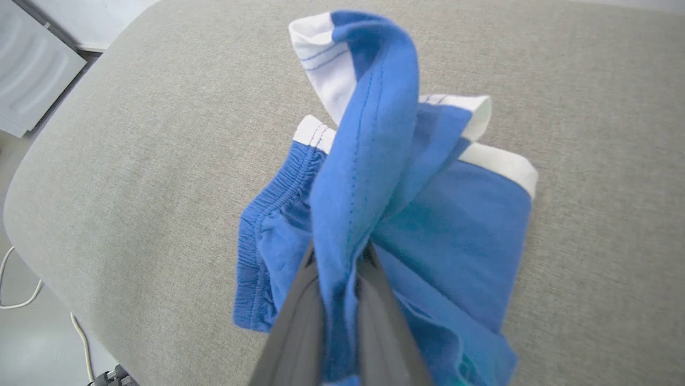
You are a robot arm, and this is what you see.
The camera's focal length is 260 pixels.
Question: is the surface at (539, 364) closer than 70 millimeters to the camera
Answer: no

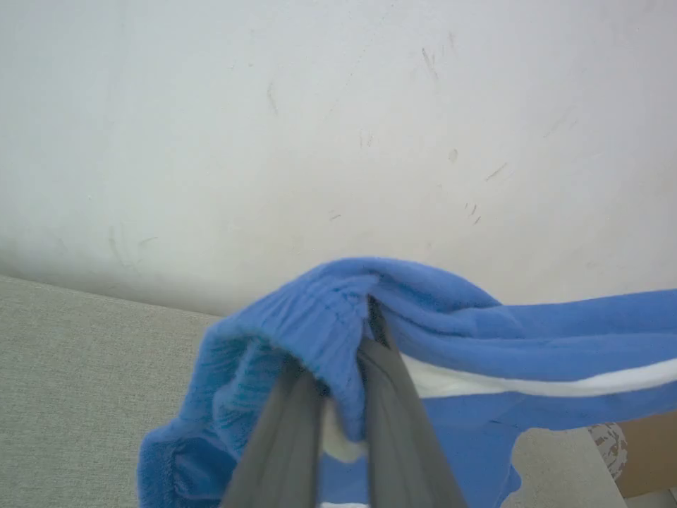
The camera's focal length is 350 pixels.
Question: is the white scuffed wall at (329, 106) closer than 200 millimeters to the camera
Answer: no

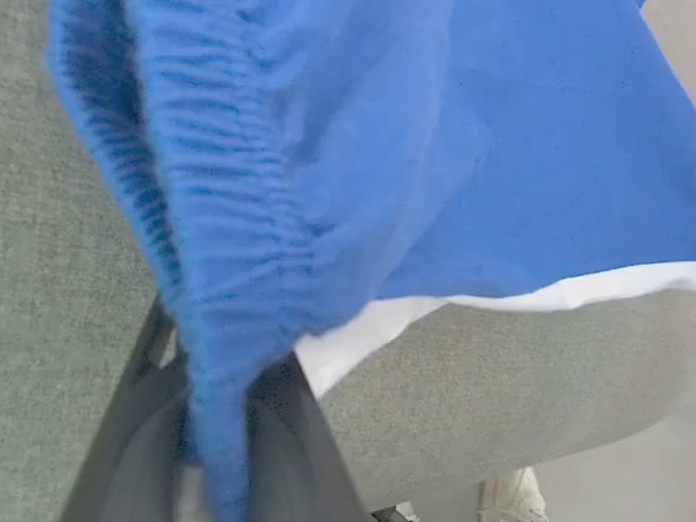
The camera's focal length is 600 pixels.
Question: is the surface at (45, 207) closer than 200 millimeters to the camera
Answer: yes

